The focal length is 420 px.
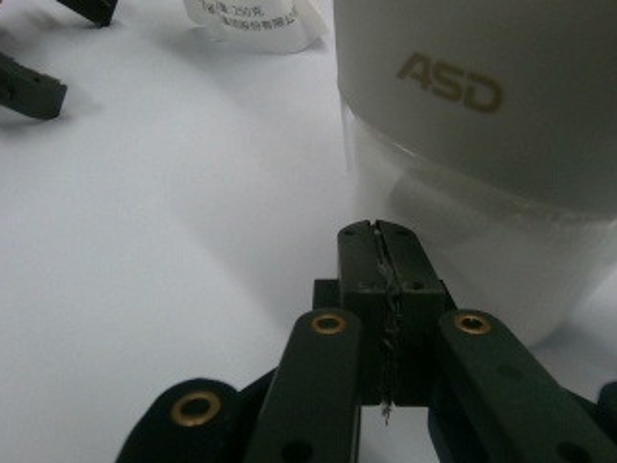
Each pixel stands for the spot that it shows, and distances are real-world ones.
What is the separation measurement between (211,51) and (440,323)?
0.22 metres

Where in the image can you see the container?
(546, 107)

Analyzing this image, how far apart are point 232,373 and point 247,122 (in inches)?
4.56

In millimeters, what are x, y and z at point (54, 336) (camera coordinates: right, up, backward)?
(-85, -35, -146)

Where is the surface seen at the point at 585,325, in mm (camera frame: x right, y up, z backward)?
(84, -29, -122)

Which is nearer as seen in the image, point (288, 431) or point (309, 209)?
point (288, 431)

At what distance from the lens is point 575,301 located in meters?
0.12

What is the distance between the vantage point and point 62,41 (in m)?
0.26

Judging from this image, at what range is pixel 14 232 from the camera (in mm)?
176

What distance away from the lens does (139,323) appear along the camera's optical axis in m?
0.14

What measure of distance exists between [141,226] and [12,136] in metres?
0.10

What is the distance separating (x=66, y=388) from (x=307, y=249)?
0.287 feet

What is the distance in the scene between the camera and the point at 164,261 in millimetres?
157

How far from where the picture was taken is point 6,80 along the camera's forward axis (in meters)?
0.20

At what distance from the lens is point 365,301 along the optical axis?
0.08 m

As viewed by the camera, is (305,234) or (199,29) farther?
(199,29)

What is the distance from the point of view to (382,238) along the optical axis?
0.333 ft
